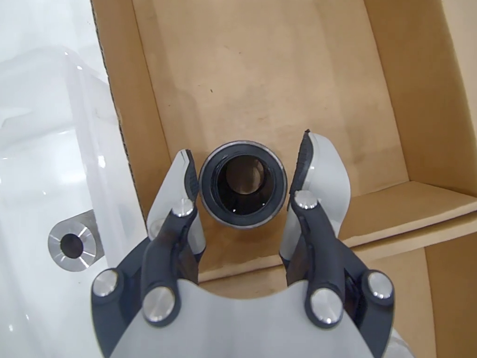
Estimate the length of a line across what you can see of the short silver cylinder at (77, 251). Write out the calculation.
Actual size ≈ 3.7 cm
Endpoints: (66, 219), (84, 269)
Size in pixels = √((84 - 66)² + (269 - 219)²) = 53 px
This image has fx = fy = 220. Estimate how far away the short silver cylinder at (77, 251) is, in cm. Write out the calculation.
Distance = focal length · actual size / size in pixels = 220 · 3.7 / 53 = 15.4 cm
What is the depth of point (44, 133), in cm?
20.0
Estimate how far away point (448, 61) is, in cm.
13.4
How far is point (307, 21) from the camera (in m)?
0.193
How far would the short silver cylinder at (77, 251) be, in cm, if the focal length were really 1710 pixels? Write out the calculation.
Distance = focal length · actual size / size in pixels = 1710 · 3.7 / 53 = 119.4 cm
